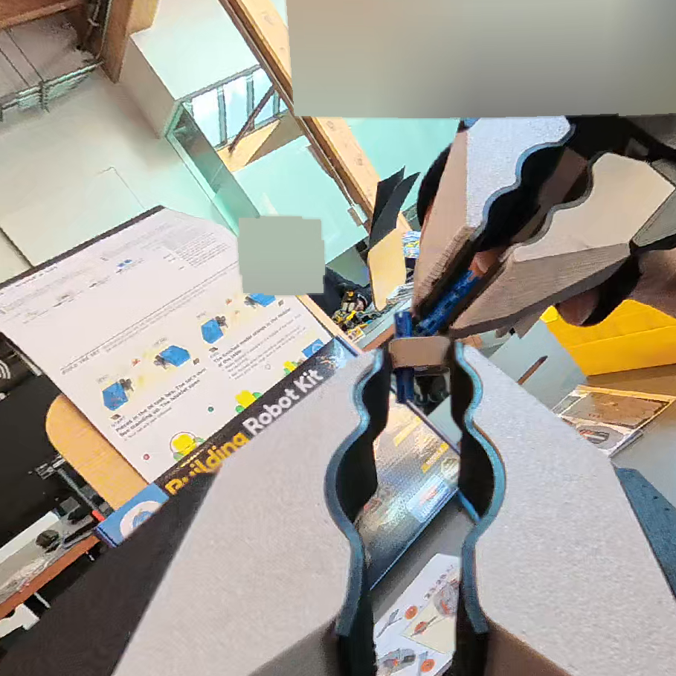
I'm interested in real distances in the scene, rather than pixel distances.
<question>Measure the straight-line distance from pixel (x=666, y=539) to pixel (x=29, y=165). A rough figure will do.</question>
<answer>Approximately 528 centimeters.</answer>
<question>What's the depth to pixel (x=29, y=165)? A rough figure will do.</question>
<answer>Approximately 477 centimeters.</answer>
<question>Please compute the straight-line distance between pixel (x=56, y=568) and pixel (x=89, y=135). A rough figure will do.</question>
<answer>Approximately 404 centimeters.</answer>
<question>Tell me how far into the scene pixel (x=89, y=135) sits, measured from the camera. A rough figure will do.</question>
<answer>Approximately 498 centimeters.</answer>
